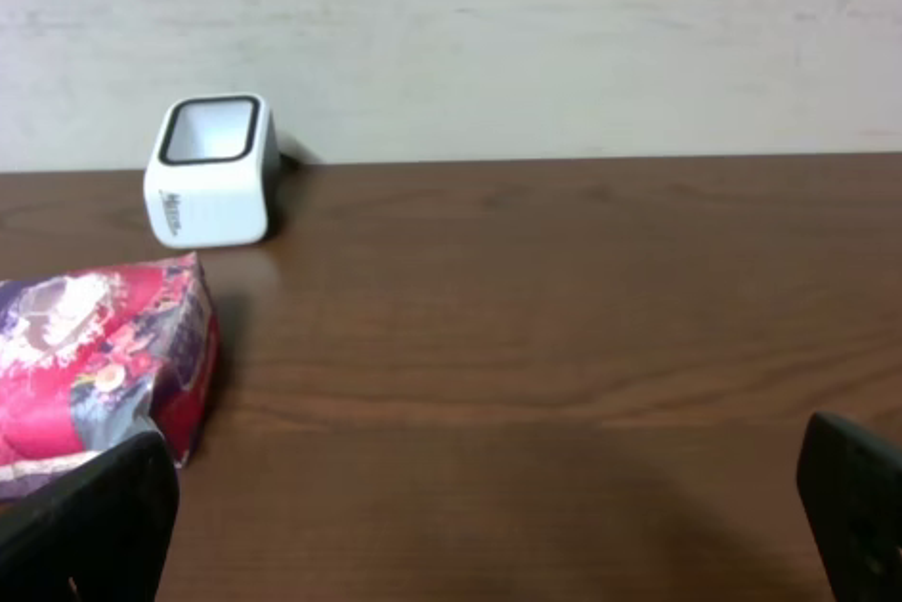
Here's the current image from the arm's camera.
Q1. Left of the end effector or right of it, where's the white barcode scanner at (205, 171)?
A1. left

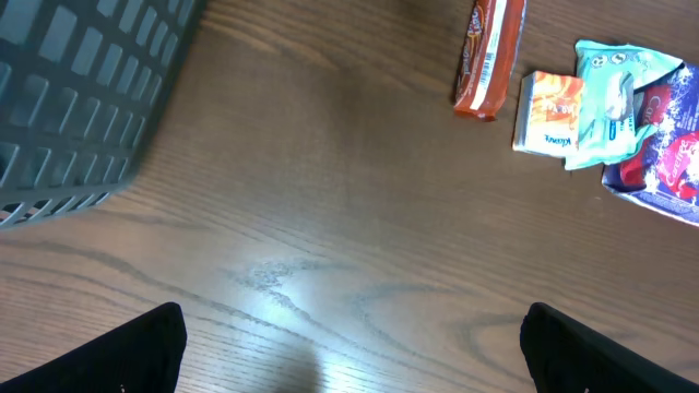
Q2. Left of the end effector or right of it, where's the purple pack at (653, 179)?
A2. right

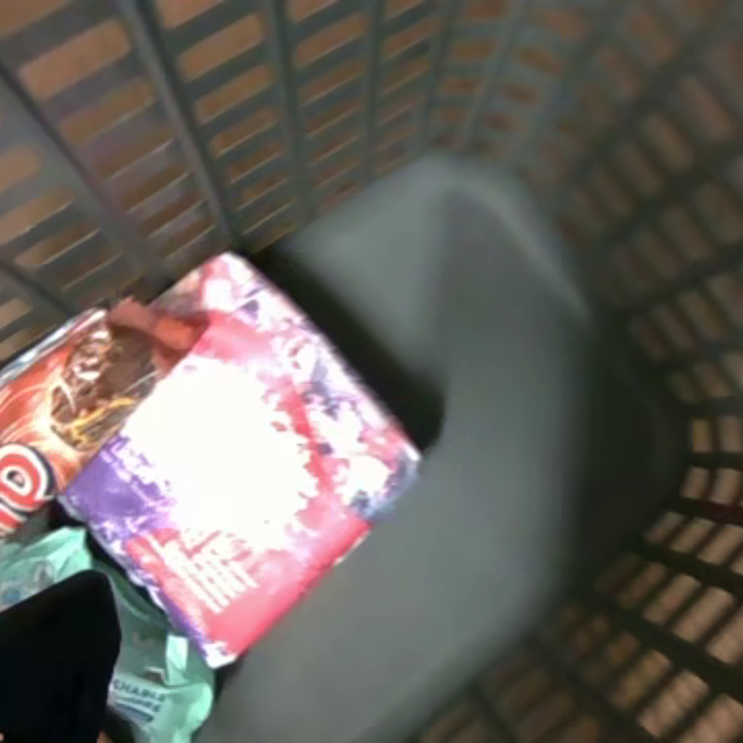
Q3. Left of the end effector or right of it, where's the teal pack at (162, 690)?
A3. left

